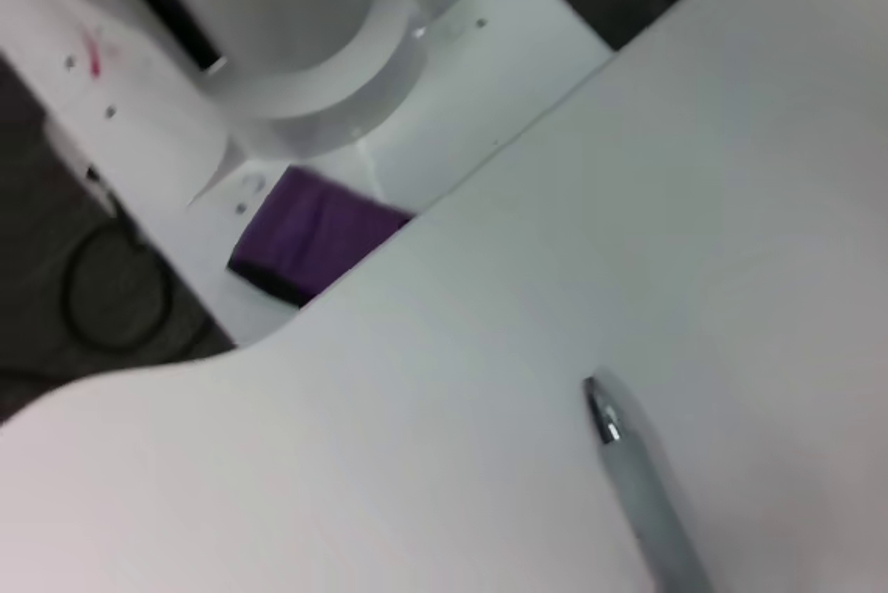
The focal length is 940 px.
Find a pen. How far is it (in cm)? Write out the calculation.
Pixel: (669, 553)
Opposite edges: (619, 498), (660, 480)
Size in the image = √((660 − 619)² + (498 − 480)²) = 45 px
Real size ≈ 1.1 cm
Distance = focal length × real size / size in the image = 940 × 1.1 / 45 = 23.0 cm
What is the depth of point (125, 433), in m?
0.236
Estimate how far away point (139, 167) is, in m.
0.809
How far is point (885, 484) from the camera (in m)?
0.231
